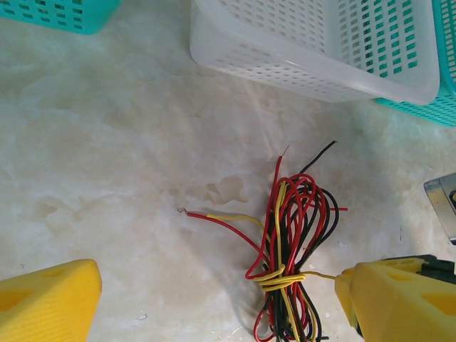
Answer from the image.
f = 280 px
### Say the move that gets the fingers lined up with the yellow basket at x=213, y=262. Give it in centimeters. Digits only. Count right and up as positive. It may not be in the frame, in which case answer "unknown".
unknown

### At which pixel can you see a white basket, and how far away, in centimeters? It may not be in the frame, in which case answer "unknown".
x=313, y=43, 34.7 cm

